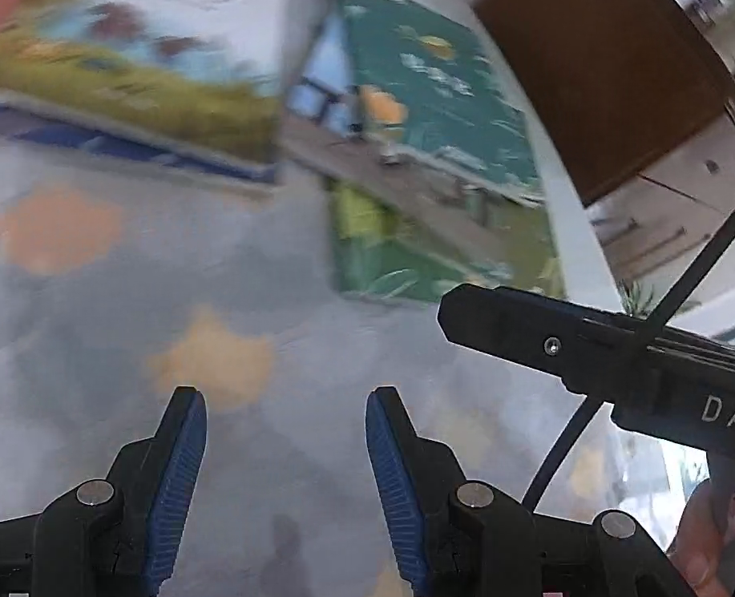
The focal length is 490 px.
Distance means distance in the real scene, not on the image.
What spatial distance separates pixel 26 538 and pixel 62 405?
11.5 centimetres

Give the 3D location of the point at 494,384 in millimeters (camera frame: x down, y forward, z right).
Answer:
(54, 304, 81)

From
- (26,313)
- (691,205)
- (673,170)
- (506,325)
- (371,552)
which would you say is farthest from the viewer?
(691,205)

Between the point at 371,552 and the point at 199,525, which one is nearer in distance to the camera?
the point at 199,525

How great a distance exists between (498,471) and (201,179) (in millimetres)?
236

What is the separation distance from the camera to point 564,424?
0.335 m

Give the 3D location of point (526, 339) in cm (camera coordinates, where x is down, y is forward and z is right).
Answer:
(1.2, 13.6, 4.6)

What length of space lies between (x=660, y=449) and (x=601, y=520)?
48.7 centimetres

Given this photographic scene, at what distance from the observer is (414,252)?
0.291m

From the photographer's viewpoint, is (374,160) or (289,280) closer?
(289,280)

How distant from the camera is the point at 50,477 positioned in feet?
0.483

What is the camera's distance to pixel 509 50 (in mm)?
635

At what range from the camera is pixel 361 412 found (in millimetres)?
240

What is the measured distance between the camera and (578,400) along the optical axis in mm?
356

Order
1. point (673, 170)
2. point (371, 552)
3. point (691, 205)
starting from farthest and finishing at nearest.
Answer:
point (691, 205)
point (673, 170)
point (371, 552)

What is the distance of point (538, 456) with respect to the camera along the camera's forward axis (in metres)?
0.306

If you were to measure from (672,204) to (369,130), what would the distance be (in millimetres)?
686

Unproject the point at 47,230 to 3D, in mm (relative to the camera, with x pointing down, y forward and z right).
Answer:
(-29, 178, -136)

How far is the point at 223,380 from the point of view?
0.672 ft

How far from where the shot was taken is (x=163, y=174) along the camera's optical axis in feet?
0.723

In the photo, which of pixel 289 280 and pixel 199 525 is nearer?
pixel 199 525

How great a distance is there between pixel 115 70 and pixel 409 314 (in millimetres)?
210

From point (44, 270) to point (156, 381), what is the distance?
6.7cm
